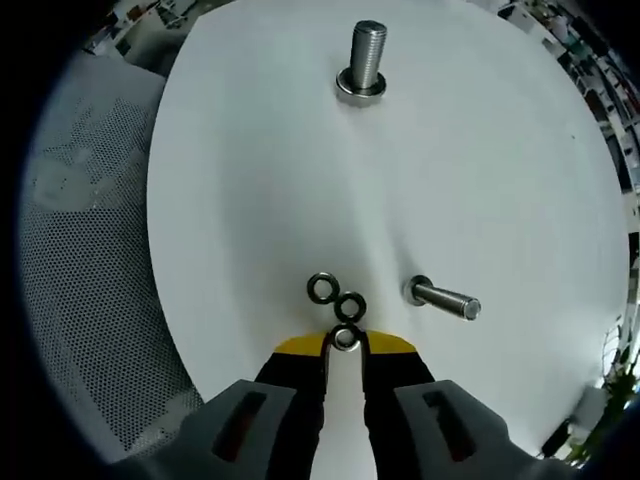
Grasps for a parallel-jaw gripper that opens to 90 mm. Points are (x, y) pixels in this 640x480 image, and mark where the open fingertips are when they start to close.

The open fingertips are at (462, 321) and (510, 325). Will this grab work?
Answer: No

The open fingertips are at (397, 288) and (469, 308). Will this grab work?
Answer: Yes

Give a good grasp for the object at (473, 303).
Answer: [[429, 244], [441, 344]]

